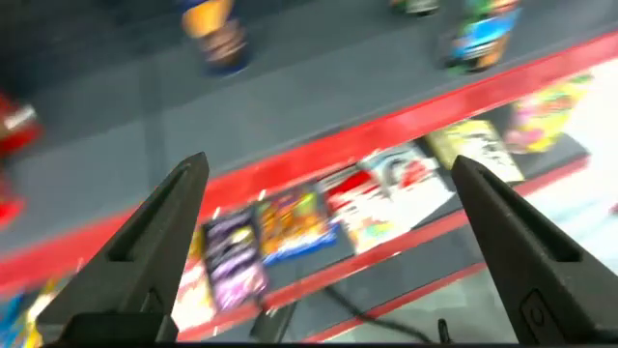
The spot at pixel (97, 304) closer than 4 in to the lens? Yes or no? Yes.
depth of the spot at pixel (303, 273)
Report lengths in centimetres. Close to 68.1 cm.
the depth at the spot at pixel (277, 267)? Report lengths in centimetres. 69.0 cm from the camera.
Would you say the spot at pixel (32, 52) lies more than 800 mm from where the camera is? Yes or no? No.
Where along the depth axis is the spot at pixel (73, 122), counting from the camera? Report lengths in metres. Estimated at 0.440 m.
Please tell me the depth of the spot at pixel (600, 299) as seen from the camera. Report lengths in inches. 2.7 in from the camera.
